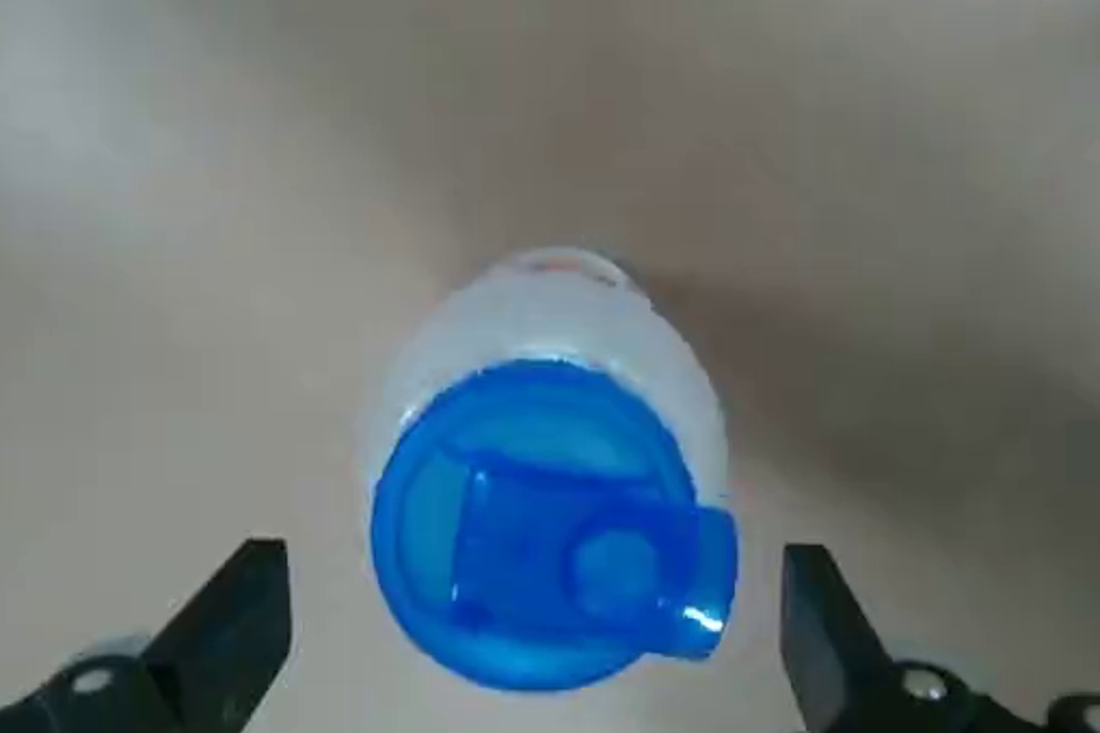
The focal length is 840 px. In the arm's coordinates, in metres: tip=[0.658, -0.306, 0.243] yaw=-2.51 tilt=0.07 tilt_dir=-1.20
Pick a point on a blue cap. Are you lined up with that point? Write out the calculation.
Blue cap: at (541, 522)
Spot straight below the gripper: (540, 556)
Offset right in the image ≈ 0.001 m
Offset up in the image ≈ 0.009 m
Image right, in the arm's axes = (cos(yaw), sin(yaw)) = (cos(-2.51), sin(-2.51)) = (-0.807, -0.590)
Image up, in the arm's axes = (-sin(yaw), cos(yaw)) = (0.590, -0.807)
Move = offset right * image right + offset up * image up = 0.001 * (-0.807, -0.590) + 0.009 * (0.590, -0.807) = (0.005, -0.008) m
Goal = tip + move = (0.658, -0.306) + (0.005, -0.008) = (0.663, -0.314) m
Length of the move = sqrt(0.005^2 + (-0.008)^2) = 0.009 m
Lined up (within 0.02 m)? 0.009 < 0.02, so yes
